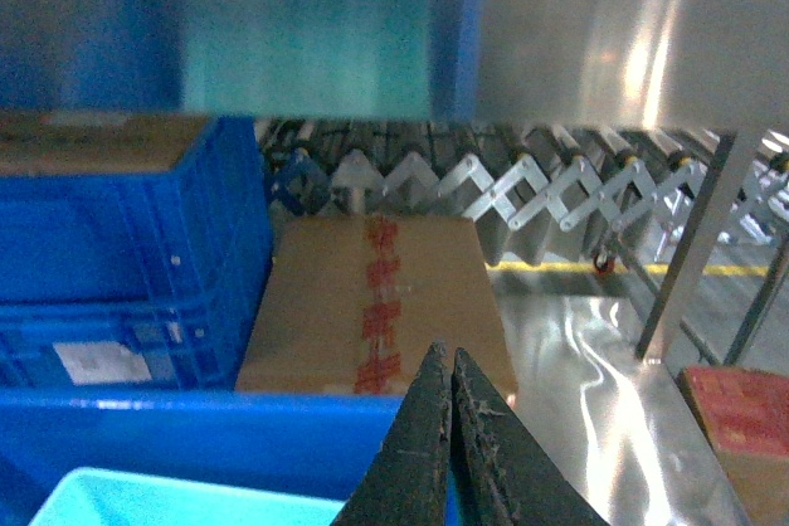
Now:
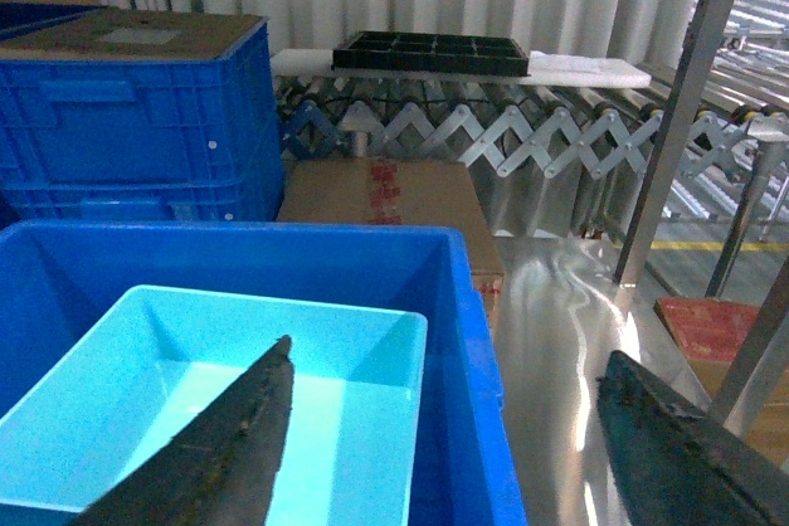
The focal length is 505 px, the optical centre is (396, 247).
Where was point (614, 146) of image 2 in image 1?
[638, 196]
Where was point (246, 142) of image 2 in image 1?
[218, 244]
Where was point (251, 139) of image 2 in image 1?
[226, 234]
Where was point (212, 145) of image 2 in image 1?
[175, 260]
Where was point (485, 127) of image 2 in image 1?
[495, 178]
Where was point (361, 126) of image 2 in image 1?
[358, 179]
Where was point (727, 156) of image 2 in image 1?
[763, 208]
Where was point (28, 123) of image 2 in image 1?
out of view
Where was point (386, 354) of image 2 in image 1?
out of view
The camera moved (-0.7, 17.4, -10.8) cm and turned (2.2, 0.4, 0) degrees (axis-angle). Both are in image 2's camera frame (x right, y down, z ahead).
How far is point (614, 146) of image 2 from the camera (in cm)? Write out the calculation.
Same point in image 1: (638, 196)
Lens distortion: small
Without the rotation = (638, 196) rotated by (-2.2, -0.4, 0) degrees = (633, 216)
Disparity in y = 216 - 146 = 70 px
Pixels from centre = 216 - 247 = -31 px
Depth = (focal length × move down - pixels from centre × move ahead) / disparity = (505 × 17.4 - (-31) × (-10.8)) / 70 = (8787 - 334.8) / 70 = 8452.2 / 70 = 120.7 cm
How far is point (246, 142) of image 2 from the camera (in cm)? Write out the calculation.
Same point in image 1: (218, 244)
Lens distortion: small
Without the rotation = (218, 244) rotated by (-2.2, -0.4, 0) degrees = (214, 263)
Disparity in y = 263 - 142 = 121 px
Pixels from centre = 263 - 247 = 16 px
Depth = (focal length × move down - pixels from centre × move ahead) / disparity = (505 × 17.4 - 16 × (-10.8)) / 121 = (8787 - (-172.8)) / 121 = 8959.8 / 121 = 74.0 cm
